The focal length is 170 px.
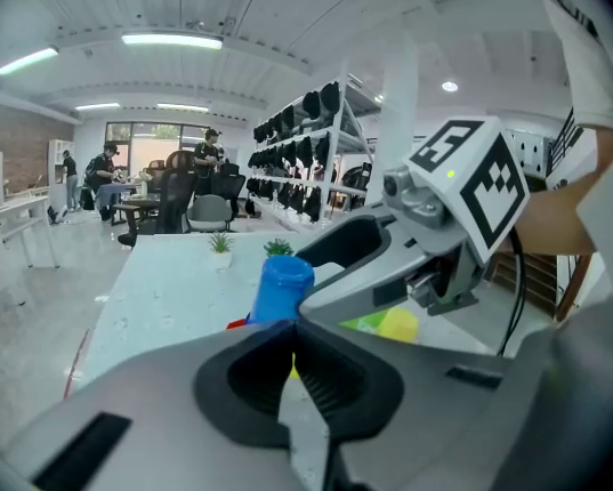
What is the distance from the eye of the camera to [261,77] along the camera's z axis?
2300mm

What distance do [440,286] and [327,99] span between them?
1406 mm

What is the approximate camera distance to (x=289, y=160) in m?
1.593

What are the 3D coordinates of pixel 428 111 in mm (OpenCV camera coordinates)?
(3838, -4006, 3837)

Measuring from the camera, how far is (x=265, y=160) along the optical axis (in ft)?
6.622

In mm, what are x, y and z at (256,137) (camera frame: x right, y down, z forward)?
(-776, -1711, 2360)

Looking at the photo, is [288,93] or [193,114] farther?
[193,114]

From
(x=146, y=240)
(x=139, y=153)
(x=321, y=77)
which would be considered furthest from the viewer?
(x=139, y=153)

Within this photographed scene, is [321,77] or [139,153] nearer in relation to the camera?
[321,77]

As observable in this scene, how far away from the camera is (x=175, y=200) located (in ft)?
3.488

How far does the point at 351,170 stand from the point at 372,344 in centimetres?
177.5

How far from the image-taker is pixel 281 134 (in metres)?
1.970

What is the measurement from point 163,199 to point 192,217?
52.2 cm

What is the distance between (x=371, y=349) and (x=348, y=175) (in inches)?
69.04

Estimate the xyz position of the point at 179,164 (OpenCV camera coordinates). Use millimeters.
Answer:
(-924, -588, 995)

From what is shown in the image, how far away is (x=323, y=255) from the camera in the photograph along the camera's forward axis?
0.188m

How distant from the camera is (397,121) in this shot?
3.724 ft

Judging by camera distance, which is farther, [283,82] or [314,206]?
[283,82]

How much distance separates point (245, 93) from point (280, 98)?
0.837 m

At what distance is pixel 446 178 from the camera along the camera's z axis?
3.07 inches

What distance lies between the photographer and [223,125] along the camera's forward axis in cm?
401.2

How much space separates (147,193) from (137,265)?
233.3cm

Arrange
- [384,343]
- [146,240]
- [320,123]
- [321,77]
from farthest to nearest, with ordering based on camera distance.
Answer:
[321,77] > [320,123] > [146,240] > [384,343]
